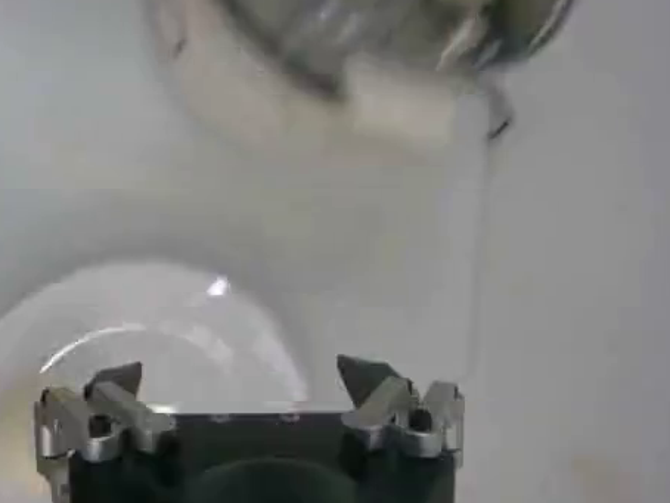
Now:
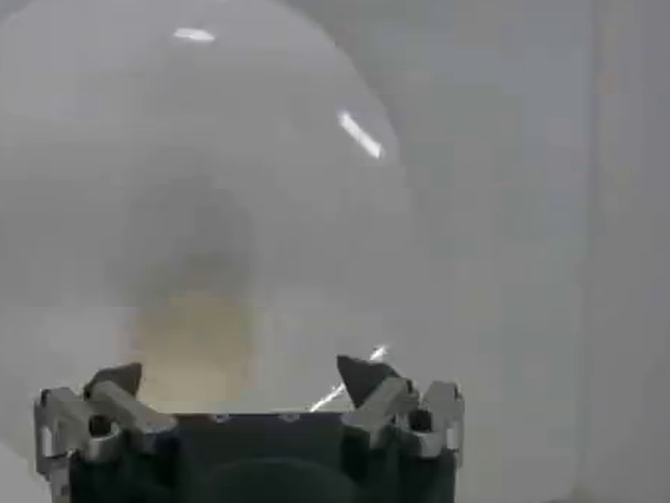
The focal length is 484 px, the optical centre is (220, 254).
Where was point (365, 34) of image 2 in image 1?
[302, 292]
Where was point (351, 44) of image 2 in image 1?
[291, 299]
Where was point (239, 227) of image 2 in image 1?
hidden
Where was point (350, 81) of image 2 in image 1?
[285, 329]
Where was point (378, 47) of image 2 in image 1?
[311, 302]
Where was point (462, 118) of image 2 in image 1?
[371, 358]
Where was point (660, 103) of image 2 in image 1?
[516, 369]
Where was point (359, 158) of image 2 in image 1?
[284, 390]
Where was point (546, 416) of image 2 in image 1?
out of view
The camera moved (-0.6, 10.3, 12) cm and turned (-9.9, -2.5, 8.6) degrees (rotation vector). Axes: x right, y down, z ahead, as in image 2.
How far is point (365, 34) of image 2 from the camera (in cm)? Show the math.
Match in image 1: (302, 292)
Lens distortion: small
Corrected for the turn = (302, 292) rotated by (9.9, 2.5, -8.6) degrees = (323, 194)
Parallax in y = 194 − 34 = 160 px
Pixels from centre = 194 − 254 = -60 px
Depth = (focal length × move down − pixels from centre × move ahead) ÷ parallax = (484 × 10.3 − (-60) × 12) ÷ 160 = (4985.2 − (-720)) ÷ 160 = 5705.2 ÷ 160 = 35.7 cm
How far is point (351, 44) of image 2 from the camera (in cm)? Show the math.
Match in image 1: (291, 299)
Lens distortion: small
Corrected for the turn = (291, 299) rotated by (9.9, 2.5, -8.6) degrees = (312, 203)
Parallax in y = 203 − 44 = 159 px
Pixels from centre = 203 − 254 = -51 px
Depth = (focal length × move down − pixels from centre × move ahead) ÷ parallax = (484 × 10.3 − (-51) × 12) ÷ 159 = (4985.2 − (-612)) ÷ 159 = 5597.2 ÷ 159 = 35.2 cm
